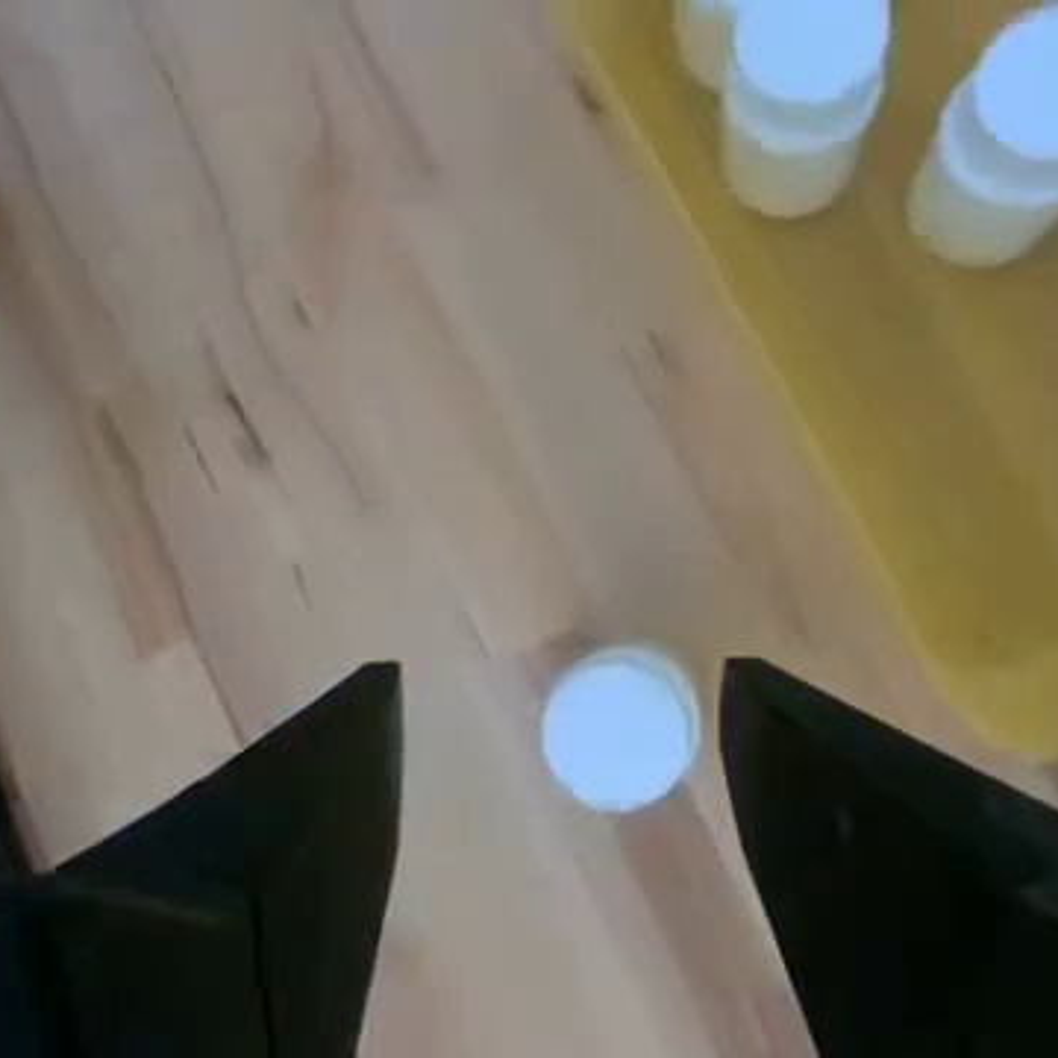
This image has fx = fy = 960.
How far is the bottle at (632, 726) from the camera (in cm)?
22.9
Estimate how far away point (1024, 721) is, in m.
0.271
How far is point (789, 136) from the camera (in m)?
0.238
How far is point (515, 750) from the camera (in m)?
0.305
